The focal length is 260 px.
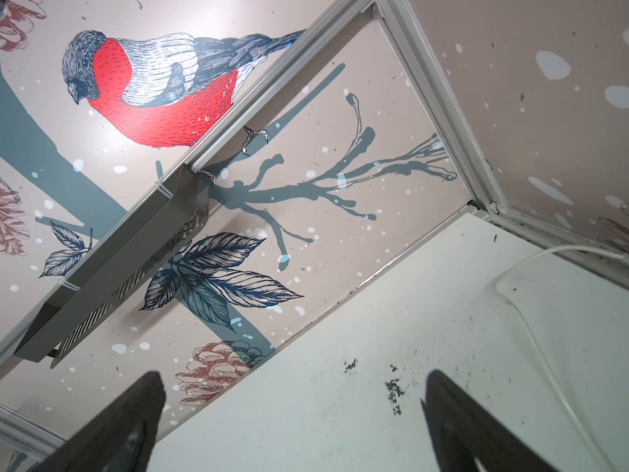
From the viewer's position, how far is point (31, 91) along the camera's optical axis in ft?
1.370

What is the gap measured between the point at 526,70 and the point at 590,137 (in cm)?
9.1

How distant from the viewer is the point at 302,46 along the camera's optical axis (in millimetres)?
406

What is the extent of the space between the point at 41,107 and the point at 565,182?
2.722 feet

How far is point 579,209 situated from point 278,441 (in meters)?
0.559

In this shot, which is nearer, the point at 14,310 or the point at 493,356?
the point at 493,356

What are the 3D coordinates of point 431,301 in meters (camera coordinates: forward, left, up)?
(0.461, -0.192, -0.102)

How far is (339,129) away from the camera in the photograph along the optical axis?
506 millimetres

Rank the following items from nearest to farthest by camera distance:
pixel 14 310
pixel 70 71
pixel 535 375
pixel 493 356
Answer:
pixel 535 375
pixel 493 356
pixel 70 71
pixel 14 310

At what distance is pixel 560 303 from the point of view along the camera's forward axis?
345 mm

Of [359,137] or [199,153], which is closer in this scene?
[199,153]

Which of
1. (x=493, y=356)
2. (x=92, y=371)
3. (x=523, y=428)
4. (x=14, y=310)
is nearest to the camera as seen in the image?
(x=523, y=428)

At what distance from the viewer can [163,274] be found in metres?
0.570

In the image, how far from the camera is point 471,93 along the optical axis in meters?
0.415

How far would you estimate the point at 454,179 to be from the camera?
0.570 m

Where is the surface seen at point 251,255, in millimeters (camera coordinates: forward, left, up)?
(582, 144, -40)

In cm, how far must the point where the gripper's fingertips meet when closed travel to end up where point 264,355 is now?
63.7

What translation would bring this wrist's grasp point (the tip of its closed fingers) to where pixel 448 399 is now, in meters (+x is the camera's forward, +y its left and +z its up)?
(-0.011, -0.049, 0.003)

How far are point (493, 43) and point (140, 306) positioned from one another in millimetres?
760

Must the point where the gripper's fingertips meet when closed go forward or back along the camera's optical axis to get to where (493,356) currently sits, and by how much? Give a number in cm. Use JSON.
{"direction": "forward", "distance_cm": 25.4}

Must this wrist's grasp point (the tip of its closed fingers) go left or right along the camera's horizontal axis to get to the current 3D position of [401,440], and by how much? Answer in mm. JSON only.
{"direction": "right", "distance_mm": 115}

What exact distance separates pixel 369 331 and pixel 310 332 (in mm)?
150

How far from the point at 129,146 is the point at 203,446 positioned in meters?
0.597

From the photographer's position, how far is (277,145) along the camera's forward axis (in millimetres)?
504

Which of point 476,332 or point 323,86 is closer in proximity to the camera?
point 476,332

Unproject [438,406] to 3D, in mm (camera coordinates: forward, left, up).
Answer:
(89, -39, -51)

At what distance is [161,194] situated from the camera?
452mm
